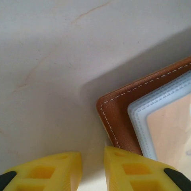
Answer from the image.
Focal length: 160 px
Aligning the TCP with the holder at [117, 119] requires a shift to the right.
